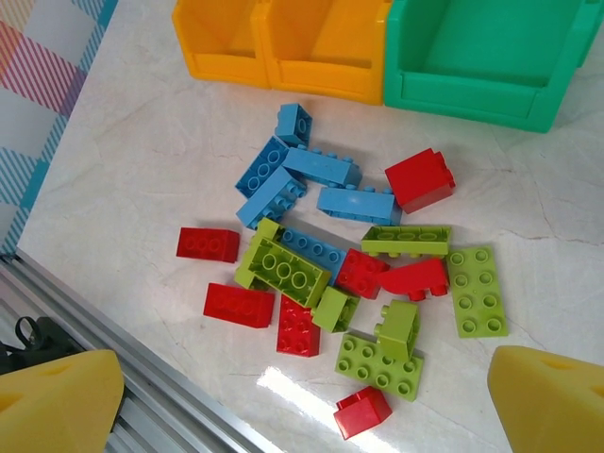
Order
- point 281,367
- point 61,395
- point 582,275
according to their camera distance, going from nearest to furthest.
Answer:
1. point 61,395
2. point 582,275
3. point 281,367

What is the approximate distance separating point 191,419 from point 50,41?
620 mm

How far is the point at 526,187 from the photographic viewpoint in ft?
0.888

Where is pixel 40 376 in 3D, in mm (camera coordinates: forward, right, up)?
(76, -53, -31)

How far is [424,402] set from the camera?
0.272 metres

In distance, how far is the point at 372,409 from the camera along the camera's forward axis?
0.258 meters

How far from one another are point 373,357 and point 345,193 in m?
0.130

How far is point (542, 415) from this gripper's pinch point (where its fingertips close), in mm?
52

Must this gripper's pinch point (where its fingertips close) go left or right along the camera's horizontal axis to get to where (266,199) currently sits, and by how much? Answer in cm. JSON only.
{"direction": "left", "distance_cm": 3.0}

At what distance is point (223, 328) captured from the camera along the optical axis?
0.368m

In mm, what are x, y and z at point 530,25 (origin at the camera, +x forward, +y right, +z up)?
(290, 184, 160)

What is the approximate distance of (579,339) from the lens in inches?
9.36

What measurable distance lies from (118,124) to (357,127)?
36.3cm

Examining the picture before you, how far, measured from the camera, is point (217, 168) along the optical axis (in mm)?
417

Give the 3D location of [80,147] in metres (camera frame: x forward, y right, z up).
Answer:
(0.559, -0.329, 0.122)

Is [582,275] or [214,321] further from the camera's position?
[214,321]

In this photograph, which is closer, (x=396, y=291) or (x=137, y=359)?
(x=396, y=291)

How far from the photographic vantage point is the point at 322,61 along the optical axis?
0.376 m

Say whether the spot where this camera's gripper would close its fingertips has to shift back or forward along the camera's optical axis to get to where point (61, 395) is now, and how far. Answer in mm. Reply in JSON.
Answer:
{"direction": "back", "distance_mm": 21}

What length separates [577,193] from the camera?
0.837 ft

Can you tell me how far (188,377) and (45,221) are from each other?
1.205ft

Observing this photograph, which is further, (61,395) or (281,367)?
(281,367)

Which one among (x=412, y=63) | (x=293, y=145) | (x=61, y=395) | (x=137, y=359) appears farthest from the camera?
(x=137, y=359)

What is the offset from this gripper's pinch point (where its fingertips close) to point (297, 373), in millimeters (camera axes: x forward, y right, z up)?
(229, -1, -92)

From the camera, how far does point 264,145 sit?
1.287 feet

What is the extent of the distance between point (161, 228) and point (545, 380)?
0.423 meters

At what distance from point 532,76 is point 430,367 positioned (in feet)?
0.767
